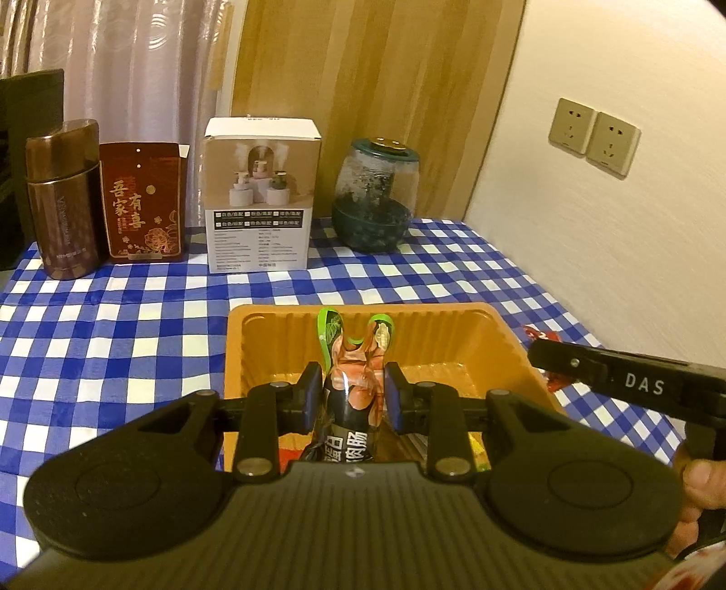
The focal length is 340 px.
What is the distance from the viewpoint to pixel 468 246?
0.629 meters

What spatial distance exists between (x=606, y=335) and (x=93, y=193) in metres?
0.779

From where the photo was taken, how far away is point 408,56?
461mm

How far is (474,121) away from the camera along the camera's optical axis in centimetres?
58.7

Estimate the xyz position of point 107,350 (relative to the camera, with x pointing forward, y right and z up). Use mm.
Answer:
(275, -252, -65)

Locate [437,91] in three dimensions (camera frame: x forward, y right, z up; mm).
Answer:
(521, 148, 348)

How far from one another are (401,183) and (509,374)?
0.990ft

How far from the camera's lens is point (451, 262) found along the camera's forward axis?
561mm

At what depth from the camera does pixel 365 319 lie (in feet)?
1.027

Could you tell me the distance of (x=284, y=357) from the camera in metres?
0.308

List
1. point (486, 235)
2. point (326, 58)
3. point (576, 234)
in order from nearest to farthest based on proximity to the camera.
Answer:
point (326, 58)
point (576, 234)
point (486, 235)

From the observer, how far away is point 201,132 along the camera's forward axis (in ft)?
3.567

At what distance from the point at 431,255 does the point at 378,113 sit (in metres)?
0.257

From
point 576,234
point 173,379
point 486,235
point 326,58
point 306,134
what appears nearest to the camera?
point 173,379

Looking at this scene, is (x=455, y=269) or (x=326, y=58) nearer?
(x=326, y=58)

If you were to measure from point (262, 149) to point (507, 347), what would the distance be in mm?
333

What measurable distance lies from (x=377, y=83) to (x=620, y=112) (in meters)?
0.406

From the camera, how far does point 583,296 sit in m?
0.480

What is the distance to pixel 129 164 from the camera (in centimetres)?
31.7

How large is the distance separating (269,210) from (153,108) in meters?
1.055

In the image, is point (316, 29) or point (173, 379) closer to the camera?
point (173, 379)

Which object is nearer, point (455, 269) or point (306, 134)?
point (306, 134)

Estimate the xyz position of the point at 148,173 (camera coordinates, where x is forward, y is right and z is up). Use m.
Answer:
(0.333, -0.245, 0.135)
